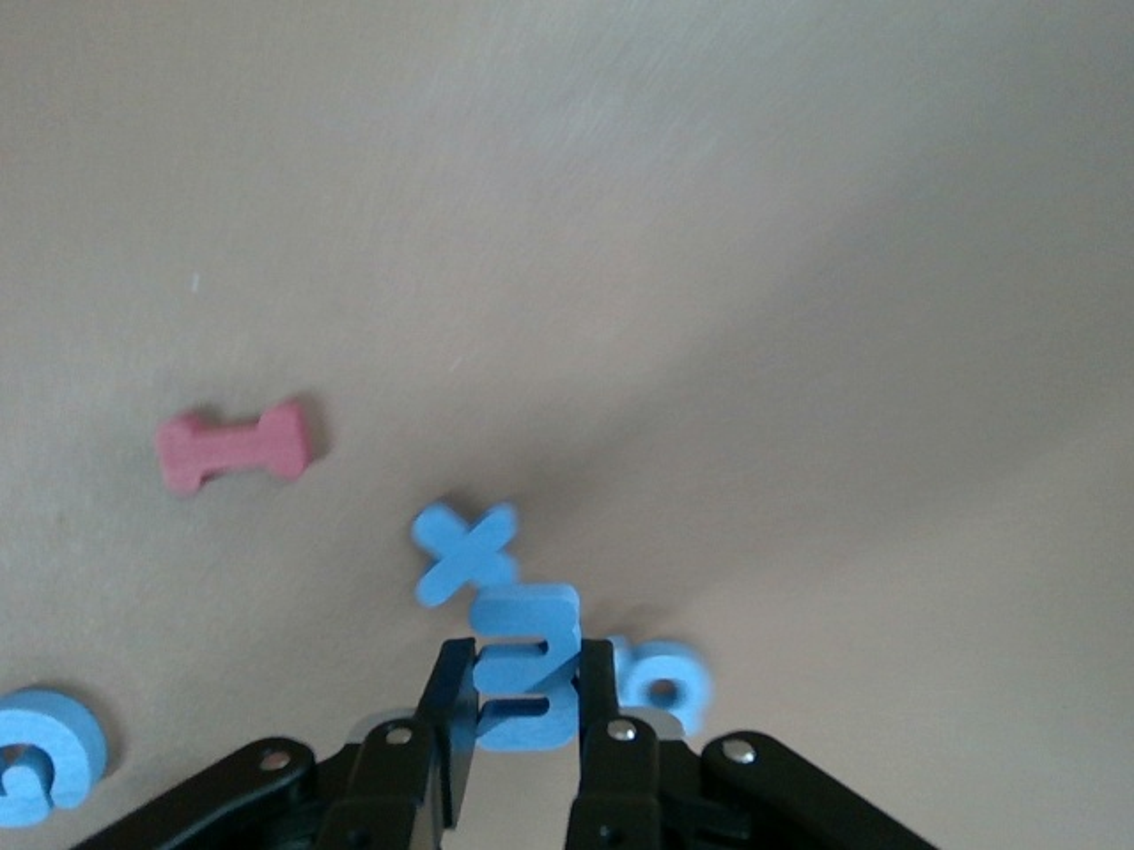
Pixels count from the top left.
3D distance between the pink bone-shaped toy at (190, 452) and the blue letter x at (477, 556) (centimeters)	7.0
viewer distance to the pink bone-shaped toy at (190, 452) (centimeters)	15.4
